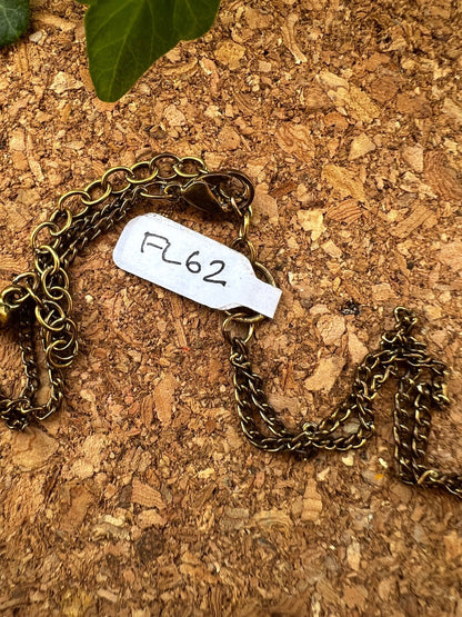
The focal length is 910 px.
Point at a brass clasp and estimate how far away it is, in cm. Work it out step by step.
Location: (220, 192)
Opposite edges: (181, 191), (254, 193)
Size in pixels = √((254 − 181)² + (193 − 191)²) = 73 px
True size ≈ 1.1 cm
Distance from the camera = focal length × true size / size in pixels = 910 × 1.1 / 73 = 13.7 cm
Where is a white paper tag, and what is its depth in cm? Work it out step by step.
Location: (191, 266)
Opposite edges: (122, 235), (278, 301)
Size in pixels = √((278 − 122)² + (301 − 235)²) = 169 px
True size ≈ 2.6 cm
Distance from the camera = focal length × true size / size in pixels = 910 × 2.6 / 169 = 14.0 cm
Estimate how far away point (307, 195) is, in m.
0.14
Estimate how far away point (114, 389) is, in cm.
13.5
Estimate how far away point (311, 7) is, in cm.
14.7
